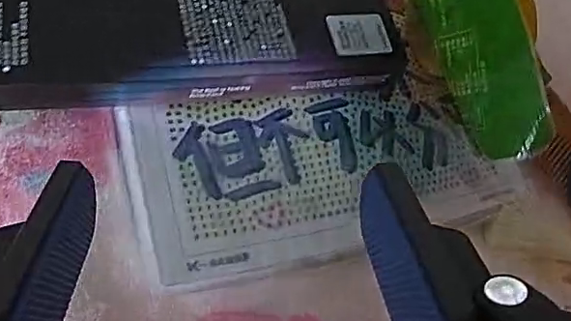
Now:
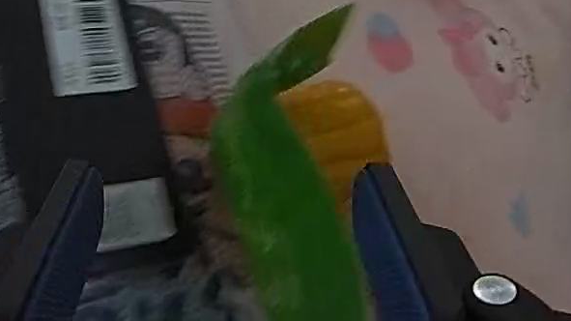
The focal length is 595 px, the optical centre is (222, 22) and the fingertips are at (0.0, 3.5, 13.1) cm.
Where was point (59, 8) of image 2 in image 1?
out of view
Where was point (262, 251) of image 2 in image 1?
[457, 49]
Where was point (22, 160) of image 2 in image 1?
out of view
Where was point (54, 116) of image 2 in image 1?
out of view
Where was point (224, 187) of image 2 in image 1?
[425, 23]
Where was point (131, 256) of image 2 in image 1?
[365, 63]
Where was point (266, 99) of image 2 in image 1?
out of view
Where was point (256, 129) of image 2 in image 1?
out of view
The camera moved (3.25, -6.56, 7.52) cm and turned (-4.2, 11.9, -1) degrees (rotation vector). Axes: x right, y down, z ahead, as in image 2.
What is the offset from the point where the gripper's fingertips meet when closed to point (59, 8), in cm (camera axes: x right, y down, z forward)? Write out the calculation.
In image 1: out of view, so can't triangulate
Estimated depth ≈ 18.3 cm
Right of the camera = (x − centre x) × depth / focal length = (59 − 222) × 18.3 / 595 = -5.0 cm
Down from the camera = (y − centre y) × depth / focal length = (8 − 22) × 18.3 / 595 = -0.4 cm
Offset = (right, down, depth) − fingertips = (-5.0, -0.4, 18.3) − (0.0, 3.5, 13.1) = (-5.0, -3.9, 5.2) cm
If I closed now, would that point be between the fingertips? no
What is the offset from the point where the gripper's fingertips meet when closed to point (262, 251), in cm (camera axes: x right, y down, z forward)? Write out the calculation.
In image 1: (457, 49)
Lens distortion: large, but it has little effect on this depth
Corrected for the turn = (457, 49) rotated by (4.2, -11.9, 1) degrees = (323, 8)
Disparity in y = 8 − 251 = -243 px
Pixels from centre = 8 − 22 = -14 px
Depth = (focal length × move down − pixels from centre × move ahead) / disparity = (595 × (-6.56) − (-14) × 7.52) / (-243) = (-3903.2 − (-105.28)) / (-243) = -3797.92 / (-243) = 15.6 cm
Right of the camera ≈ 1.1 cm
Down from the camera ≈ 6.3 cm
Offset = (right, down, depth) − fingertips = (1.1, 6.3, 15.6) − (0.0, 3.5, 13.1) = (1.1, 2.8, 2.5) cm
If I closed now, would that point be between the fingertips? no
